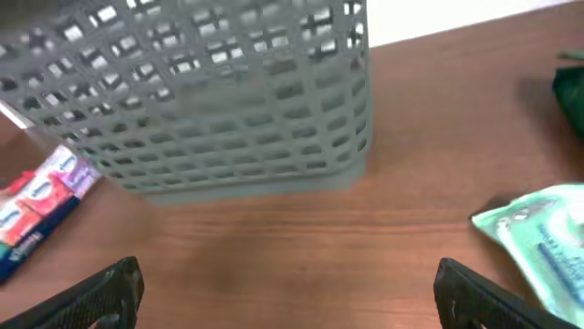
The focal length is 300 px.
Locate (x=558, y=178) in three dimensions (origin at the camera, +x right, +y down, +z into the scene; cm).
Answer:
(24.7, 1.4, 26.9)

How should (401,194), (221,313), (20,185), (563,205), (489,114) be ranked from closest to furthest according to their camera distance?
(563,205)
(221,313)
(401,194)
(489,114)
(20,185)

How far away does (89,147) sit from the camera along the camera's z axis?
0.337m

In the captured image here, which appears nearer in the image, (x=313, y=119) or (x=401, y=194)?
(x=313, y=119)

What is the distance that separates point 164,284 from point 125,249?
9.6 centimetres

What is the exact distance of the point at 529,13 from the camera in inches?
18.90

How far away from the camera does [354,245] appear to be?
0.285 m

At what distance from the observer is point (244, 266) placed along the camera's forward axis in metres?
0.306

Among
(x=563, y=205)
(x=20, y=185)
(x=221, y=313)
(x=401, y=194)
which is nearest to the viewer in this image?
(x=563, y=205)

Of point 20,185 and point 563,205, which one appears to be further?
point 20,185

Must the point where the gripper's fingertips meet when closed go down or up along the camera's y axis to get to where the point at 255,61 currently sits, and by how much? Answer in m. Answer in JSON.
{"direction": "up", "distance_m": 0.112}

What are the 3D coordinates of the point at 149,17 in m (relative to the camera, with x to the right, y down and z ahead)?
(-0.098, -0.102, 0.206)

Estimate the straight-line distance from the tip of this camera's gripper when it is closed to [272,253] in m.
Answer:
0.221

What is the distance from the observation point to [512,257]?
213 millimetres

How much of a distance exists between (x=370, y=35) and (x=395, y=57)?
0.078m

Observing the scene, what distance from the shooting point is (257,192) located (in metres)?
0.371

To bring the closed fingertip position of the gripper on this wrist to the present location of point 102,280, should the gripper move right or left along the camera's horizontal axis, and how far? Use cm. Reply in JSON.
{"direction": "left", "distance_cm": 4.8}

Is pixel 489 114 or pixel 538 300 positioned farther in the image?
pixel 489 114

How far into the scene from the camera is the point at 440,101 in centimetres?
39.5

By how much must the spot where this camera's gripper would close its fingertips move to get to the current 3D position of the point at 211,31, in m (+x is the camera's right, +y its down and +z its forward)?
(-0.056, -0.129, 0.117)

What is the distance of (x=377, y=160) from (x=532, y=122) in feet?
0.560

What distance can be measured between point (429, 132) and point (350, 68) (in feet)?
0.580

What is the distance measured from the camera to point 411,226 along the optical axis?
0.920 feet

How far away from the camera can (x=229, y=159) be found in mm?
321

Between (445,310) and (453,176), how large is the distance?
25.2 centimetres

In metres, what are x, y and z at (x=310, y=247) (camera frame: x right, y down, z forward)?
(0.021, 0.084, 0.298)
